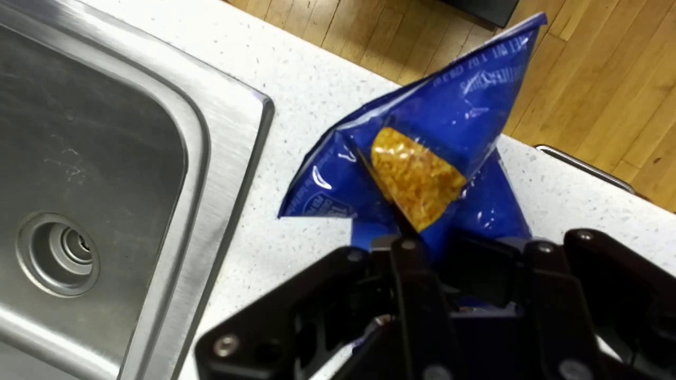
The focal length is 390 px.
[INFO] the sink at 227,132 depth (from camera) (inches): 11
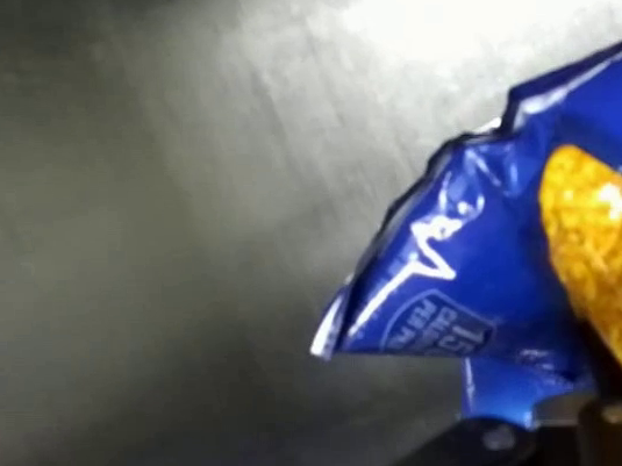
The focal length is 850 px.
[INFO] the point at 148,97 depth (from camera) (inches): 8
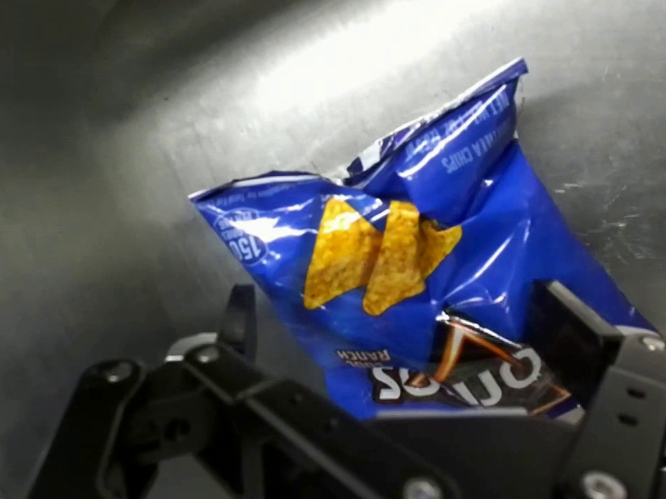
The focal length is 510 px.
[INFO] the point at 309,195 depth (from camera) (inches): 7
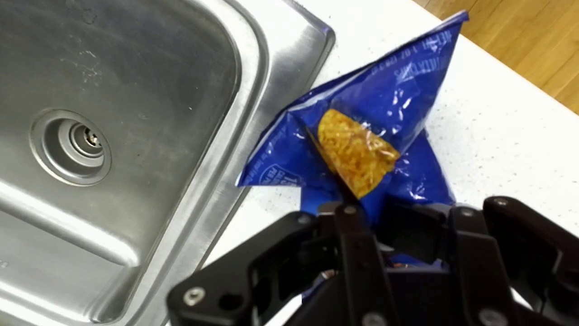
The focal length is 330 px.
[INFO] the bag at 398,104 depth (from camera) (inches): 5
